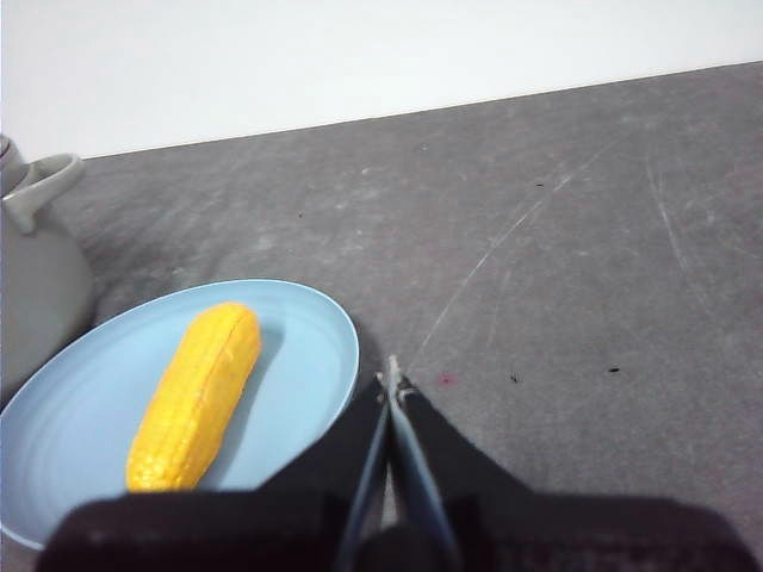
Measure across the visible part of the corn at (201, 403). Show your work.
Real size ≈ 4.0 cm
Edge pixels: (157, 385), (230, 416)
Size in pixels = √((230 - 157)² + (416 - 385)²) = 79 px
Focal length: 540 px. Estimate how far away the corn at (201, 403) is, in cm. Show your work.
Distance from the camera = focal length × real size / size in pixels = 540 × 4.0 / 79 = 27.3 cm
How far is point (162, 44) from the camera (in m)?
0.705
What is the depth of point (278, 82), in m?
0.730
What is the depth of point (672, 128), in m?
0.547
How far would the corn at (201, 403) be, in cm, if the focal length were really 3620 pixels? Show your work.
Distance from the camera = focal length × real size / size in pixels = 3620 × 4.0 / 79 = 183.3 cm
